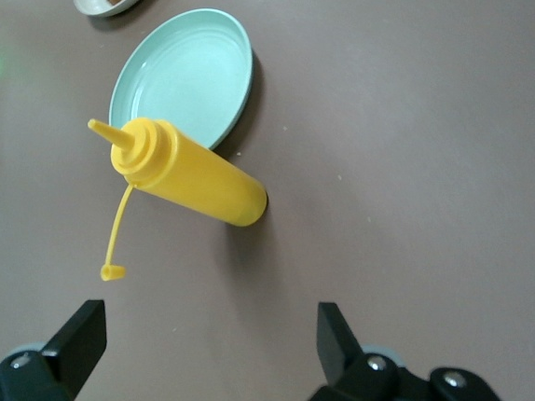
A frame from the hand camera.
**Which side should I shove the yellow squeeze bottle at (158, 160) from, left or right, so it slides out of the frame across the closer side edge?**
right

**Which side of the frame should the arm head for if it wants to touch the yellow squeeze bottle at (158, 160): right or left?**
left

